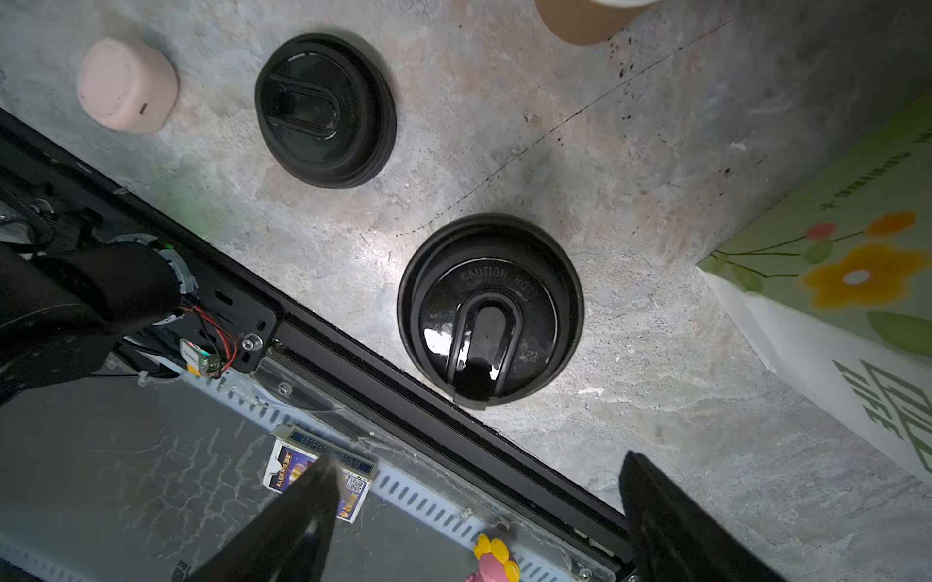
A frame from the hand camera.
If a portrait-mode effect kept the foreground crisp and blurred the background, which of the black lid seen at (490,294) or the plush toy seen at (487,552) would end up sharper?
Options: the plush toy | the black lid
the black lid

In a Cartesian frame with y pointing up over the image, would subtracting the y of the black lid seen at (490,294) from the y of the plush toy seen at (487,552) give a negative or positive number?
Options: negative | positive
negative

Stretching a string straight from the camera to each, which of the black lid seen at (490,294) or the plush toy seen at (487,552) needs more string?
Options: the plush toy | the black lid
the plush toy

